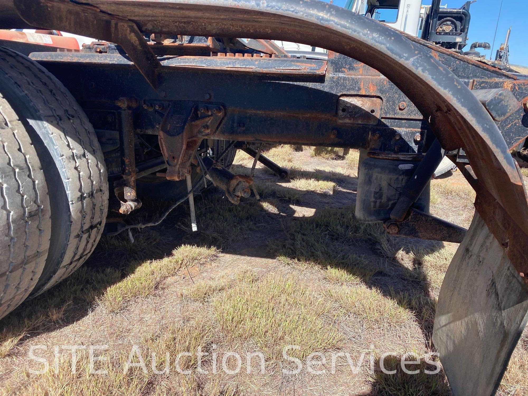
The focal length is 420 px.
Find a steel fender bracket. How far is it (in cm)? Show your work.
Location: (425, 227)
Edge pixels: (384, 222), (465, 232)
Size in the image = √((465 - 384)² + (232 - 222)²) = 82 px
True size ≈ 31.8 cm
Distance = focal length · true size / size in the image = 420 · 31.8 / 82 = 162.9 cm
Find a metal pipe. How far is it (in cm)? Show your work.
Location: (127, 154)
Edge pixels: (125, 110), (130, 200)
Size in the image = √((130 - 125)² + (200 - 110)²) = 90 px
True size ≈ 35.8 cm
Distance = focal length · true size / size in the image = 420 · 35.8 / 90 = 167.1 cm
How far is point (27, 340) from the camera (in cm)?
148.6
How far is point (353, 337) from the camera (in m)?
1.611
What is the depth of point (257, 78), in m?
1.550
